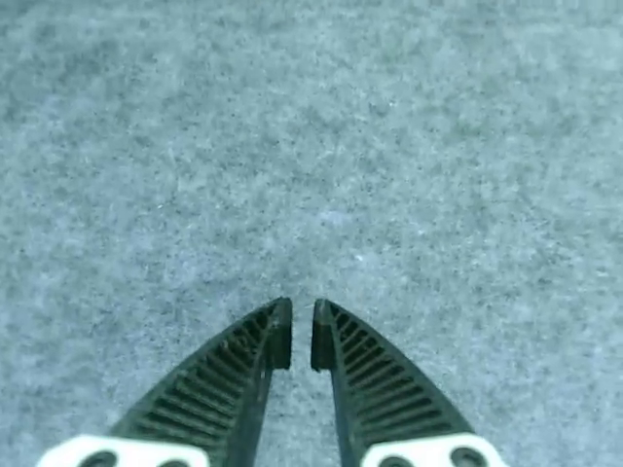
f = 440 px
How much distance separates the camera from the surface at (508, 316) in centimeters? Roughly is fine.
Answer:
13
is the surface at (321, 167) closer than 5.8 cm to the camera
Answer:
no
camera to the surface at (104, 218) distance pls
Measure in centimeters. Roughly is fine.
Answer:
14
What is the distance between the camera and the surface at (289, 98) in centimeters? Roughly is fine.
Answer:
14
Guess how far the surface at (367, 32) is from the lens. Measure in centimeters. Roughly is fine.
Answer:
15
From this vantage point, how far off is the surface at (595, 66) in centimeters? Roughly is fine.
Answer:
14
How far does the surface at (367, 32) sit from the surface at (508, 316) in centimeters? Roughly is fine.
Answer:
10
